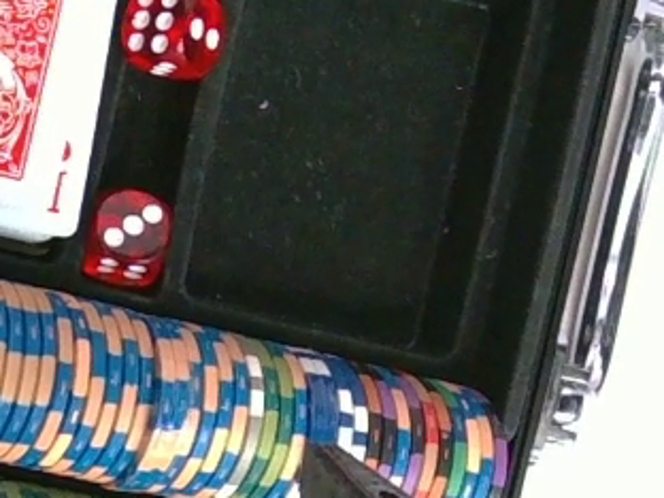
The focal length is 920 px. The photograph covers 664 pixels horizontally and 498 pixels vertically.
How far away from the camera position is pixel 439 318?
0.240 m

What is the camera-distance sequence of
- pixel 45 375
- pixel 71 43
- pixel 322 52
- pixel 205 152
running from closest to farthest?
pixel 45 375
pixel 71 43
pixel 205 152
pixel 322 52

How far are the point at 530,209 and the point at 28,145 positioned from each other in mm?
118

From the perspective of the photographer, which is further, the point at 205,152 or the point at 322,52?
the point at 322,52

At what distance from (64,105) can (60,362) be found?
0.189 ft

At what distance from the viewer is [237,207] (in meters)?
0.231

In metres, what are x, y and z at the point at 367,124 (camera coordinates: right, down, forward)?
(0.008, -0.031, 0.247)

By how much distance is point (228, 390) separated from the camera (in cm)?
19.1

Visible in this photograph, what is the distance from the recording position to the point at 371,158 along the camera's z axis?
9.71 inches

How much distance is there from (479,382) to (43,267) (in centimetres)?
10.6

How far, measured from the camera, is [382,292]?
24.5 centimetres

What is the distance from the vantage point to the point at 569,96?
0.766ft

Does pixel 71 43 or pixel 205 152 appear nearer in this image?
pixel 71 43

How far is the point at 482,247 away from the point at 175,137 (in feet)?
0.259

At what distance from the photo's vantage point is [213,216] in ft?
0.745

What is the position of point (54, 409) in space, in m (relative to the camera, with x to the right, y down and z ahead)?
(-0.056, 0.032, 0.177)

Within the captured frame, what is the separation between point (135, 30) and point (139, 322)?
67 mm

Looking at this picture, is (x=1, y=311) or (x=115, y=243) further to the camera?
(x=115, y=243)

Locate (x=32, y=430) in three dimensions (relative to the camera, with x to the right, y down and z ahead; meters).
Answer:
(-0.060, 0.037, 0.177)

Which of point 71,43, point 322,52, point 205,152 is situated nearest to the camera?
point 71,43

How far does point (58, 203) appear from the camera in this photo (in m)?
0.196

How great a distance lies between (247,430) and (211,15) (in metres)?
0.095

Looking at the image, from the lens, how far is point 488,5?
0.255m
